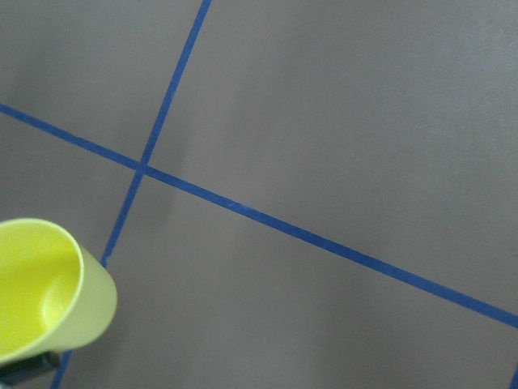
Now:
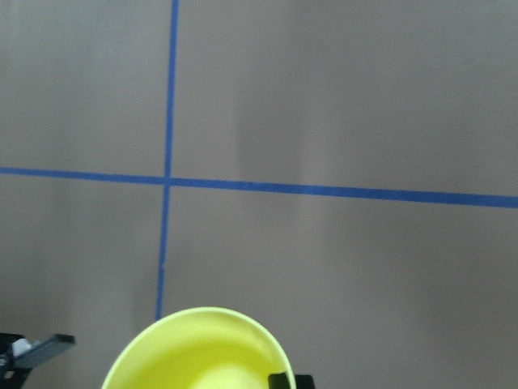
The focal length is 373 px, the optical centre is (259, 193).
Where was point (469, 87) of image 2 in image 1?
[486, 188]
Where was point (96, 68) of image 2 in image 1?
[103, 17]
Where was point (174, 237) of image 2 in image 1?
[129, 232]
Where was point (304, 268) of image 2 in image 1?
[266, 312]
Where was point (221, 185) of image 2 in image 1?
[203, 195]
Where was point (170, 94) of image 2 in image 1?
[179, 78]
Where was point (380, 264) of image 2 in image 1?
[347, 333]
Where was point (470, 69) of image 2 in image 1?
[493, 172]
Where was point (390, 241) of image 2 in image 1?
[364, 313]
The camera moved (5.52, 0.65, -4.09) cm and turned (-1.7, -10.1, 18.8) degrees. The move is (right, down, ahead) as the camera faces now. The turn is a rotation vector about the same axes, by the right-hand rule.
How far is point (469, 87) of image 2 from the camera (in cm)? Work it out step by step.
Same point in image 1: (486, 188)
Lens distortion: small
Without the rotation = (486, 188) rotated by (1.7, 10.1, -18.8) degrees = (570, 81)
Parallax in x = 570 - 469 = 101 px
Pixels from centre = 570 - 259 = 311 px
Depth = (focal length * move right - pixels from centre * move ahead) / parallax = (373 * 5.52 - 311 * (-4.09)) / 101 = (2058.96 - (-1271.99)) / 101 = 3330.95 / 101 = 33.0 cm
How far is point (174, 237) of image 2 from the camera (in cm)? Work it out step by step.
Same point in image 1: (129, 232)
Lens distortion: small
Without the rotation = (129, 232) rotated by (1.7, 10.1, -18.8) degrees = (215, 247)
Parallax in x = 215 - 174 = 41 px
Pixels from centre = 215 - 259 = -44 px
Depth = (focal length * move right - pixels from centre * move ahead) / parallax = (373 * 5.52 - (-44) * (-4.09)) / 41 = (2058.96 - 179.96) / 41 = 1879 / 41 = 45.8 cm
